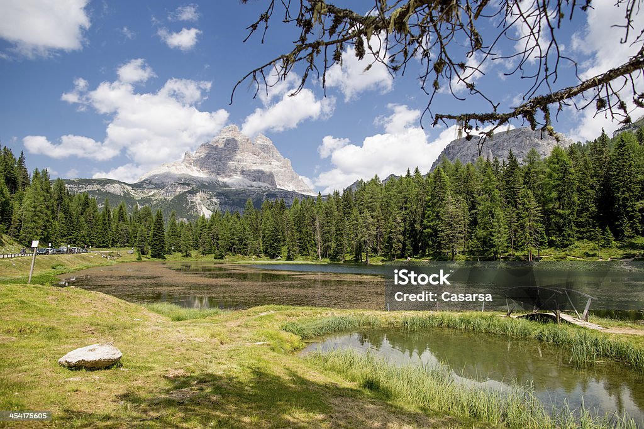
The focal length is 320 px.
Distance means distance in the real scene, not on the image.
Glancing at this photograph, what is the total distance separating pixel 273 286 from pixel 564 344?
31.4 m

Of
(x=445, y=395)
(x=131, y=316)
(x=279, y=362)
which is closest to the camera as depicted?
(x=445, y=395)

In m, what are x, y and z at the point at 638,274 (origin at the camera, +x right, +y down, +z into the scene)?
(39.42, 7.53, 40.50)

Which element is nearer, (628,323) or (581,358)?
(581,358)

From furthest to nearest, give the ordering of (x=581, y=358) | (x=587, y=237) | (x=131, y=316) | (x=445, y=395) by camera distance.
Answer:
1. (x=587, y=237)
2. (x=131, y=316)
3. (x=581, y=358)
4. (x=445, y=395)

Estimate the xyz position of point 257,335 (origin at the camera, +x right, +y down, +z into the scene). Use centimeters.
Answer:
(-311, 583, 1567)

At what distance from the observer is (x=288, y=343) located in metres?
15.8

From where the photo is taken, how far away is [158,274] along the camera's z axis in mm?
57531

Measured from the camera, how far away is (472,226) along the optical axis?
2918 inches

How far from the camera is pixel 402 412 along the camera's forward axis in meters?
8.50

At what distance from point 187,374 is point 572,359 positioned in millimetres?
15999

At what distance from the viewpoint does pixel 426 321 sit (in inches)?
838

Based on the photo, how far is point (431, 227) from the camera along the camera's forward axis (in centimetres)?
7788

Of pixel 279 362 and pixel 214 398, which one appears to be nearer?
pixel 214 398

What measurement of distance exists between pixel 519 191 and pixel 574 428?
223 feet

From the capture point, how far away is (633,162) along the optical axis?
184 ft

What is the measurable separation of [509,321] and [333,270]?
166ft

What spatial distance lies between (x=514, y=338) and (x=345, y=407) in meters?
14.5

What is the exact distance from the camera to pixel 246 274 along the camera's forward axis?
5894 centimetres

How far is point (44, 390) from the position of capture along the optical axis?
6.89 metres

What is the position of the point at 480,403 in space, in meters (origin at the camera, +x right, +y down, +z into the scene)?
(4.42, 5.27, 9.05)

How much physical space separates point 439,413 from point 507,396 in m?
3.07

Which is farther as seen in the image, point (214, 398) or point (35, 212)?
point (35, 212)
